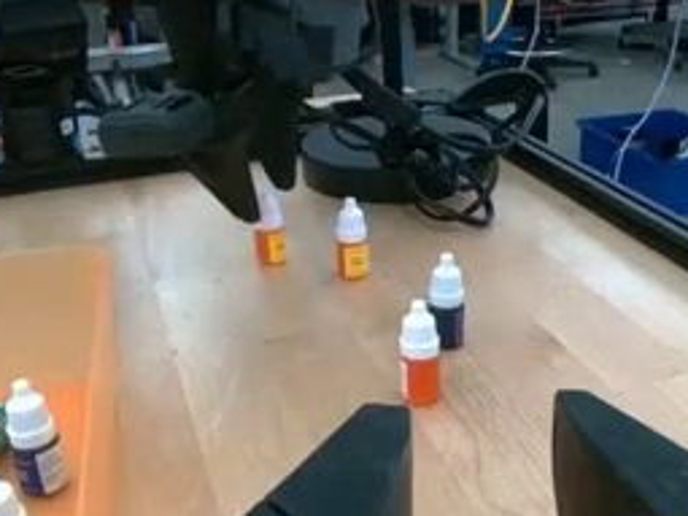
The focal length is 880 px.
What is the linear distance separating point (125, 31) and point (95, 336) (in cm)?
195.2

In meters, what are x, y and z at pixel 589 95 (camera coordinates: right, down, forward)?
(1.017, -0.667, 3.543)

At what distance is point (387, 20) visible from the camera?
0.665 meters

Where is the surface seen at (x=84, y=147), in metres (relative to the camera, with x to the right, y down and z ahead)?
(-0.208, -0.089, 0.719)

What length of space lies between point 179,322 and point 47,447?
0.466 ft

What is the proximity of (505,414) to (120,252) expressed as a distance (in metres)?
0.304

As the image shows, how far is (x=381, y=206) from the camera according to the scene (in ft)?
2.072

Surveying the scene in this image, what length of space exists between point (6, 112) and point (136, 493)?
1.401 feet

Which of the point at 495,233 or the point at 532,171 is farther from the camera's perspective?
the point at 532,171

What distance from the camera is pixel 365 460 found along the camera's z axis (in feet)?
0.269

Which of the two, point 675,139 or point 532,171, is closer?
point 532,171

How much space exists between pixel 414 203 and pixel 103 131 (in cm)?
25.6

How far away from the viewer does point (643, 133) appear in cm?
279.7

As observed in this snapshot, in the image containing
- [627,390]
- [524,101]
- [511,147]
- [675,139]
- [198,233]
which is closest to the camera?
[627,390]

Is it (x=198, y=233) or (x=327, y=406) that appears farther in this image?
(x=198, y=233)

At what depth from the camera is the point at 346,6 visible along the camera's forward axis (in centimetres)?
46.3

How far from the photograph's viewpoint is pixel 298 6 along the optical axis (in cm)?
45.0

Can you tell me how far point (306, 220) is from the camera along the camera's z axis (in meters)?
0.612

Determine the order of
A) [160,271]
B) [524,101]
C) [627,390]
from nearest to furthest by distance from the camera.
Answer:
[627,390] → [160,271] → [524,101]

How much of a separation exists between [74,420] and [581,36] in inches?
176.64

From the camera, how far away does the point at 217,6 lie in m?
0.452

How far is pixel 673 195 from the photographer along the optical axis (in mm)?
2574

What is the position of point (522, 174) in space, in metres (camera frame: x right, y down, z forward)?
(0.140, -0.065, 0.676)
